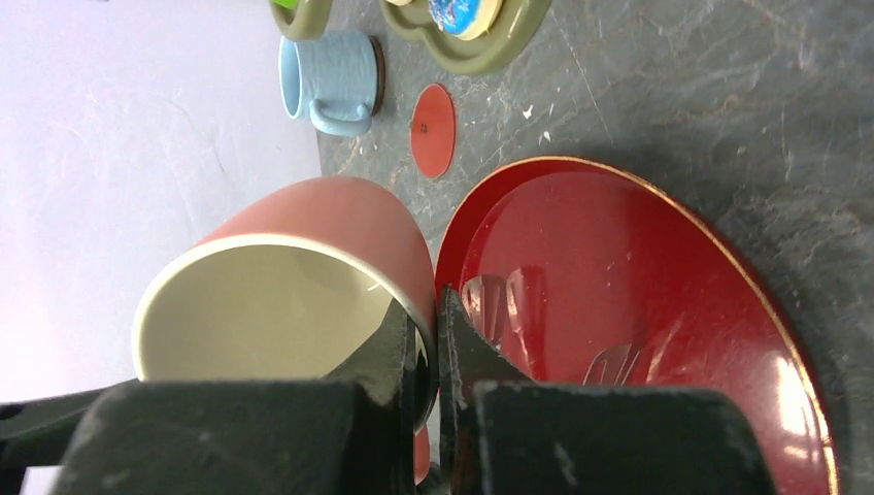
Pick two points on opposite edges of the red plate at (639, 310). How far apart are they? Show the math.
True size: about 24.5 cm
Opposite edges: (454, 216), (812, 383)
Size in the image = sqrt((812 - 454)^2 + (383 - 216)^2) = 395 px
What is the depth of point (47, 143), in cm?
62.3
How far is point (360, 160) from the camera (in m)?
0.588
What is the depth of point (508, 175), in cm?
31.0
